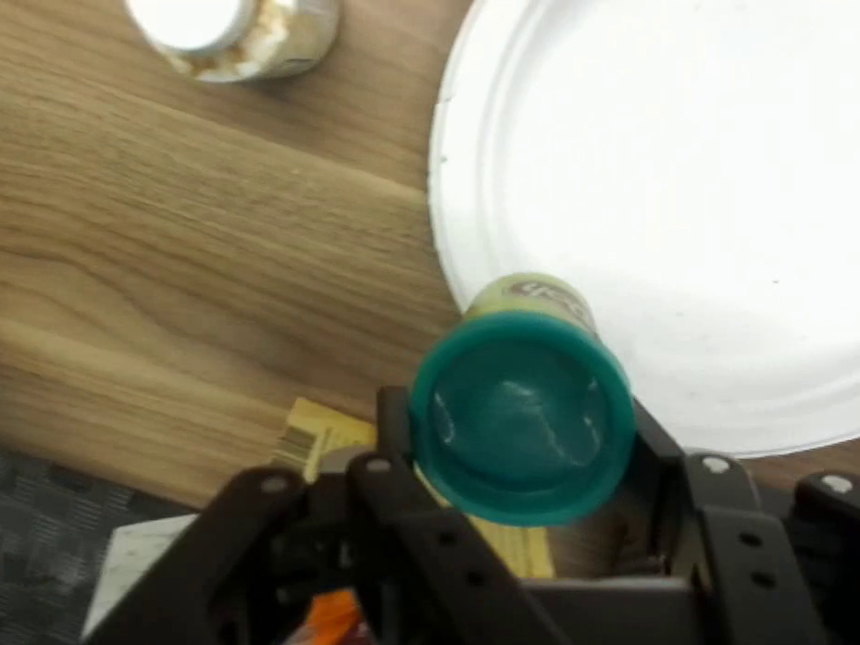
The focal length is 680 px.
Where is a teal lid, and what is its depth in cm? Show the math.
Position in the image: (521, 408)
Edge pixels: (411, 418), (633, 418)
Size in pixels = 633 - 411 = 222 px
Physical size ≈ 4.7 cm
Distance = focal length * physical size / size in pixels = 680 * 4.7 / 222 = 14.4 cm
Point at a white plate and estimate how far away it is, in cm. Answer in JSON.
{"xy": [702, 154], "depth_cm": 23.9}
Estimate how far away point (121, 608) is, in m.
0.089
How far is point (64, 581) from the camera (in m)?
0.497
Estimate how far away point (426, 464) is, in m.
0.149
